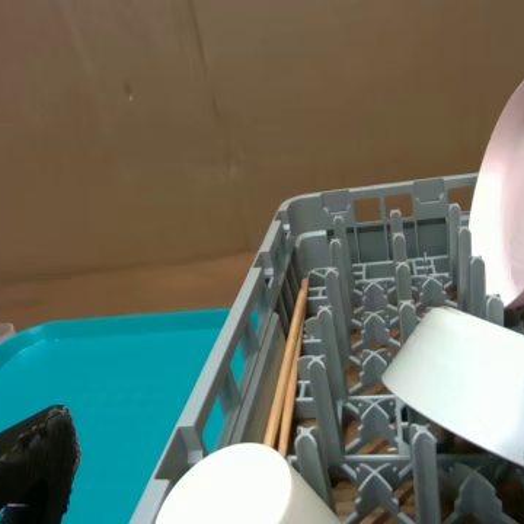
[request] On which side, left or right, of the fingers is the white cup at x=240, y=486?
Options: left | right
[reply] left
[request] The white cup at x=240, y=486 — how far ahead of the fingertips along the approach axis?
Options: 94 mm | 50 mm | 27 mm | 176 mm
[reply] 50 mm
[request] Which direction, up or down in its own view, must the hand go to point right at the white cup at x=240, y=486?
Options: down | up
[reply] down
